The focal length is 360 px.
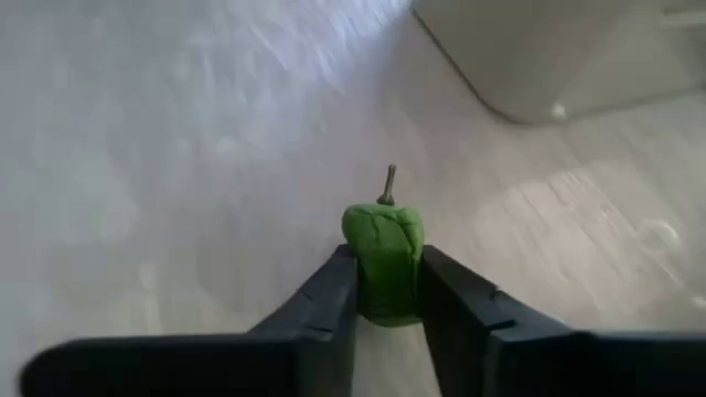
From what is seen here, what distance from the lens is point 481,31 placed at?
0.538 ft

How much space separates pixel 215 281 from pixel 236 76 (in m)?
0.10

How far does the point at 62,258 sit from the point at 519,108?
18.9 cm

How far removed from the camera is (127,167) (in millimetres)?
131

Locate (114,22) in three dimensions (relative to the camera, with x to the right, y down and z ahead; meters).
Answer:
(-0.121, -0.087, 0.174)

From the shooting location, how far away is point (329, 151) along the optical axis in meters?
0.15

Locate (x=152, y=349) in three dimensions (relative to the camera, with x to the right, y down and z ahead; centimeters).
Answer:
(-2.0, 1.4, 3.4)

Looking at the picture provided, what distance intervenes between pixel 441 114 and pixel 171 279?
13.5 centimetres

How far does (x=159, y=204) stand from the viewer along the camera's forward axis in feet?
0.41

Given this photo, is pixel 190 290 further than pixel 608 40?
No

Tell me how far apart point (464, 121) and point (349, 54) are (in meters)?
0.07

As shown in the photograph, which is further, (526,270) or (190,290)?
(526,270)

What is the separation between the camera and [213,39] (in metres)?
0.18

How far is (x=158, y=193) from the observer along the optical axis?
127 millimetres

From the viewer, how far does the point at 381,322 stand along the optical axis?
0.10m

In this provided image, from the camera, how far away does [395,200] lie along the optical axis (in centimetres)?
14.2

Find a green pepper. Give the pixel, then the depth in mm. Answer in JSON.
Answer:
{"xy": [384, 259], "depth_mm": 99}
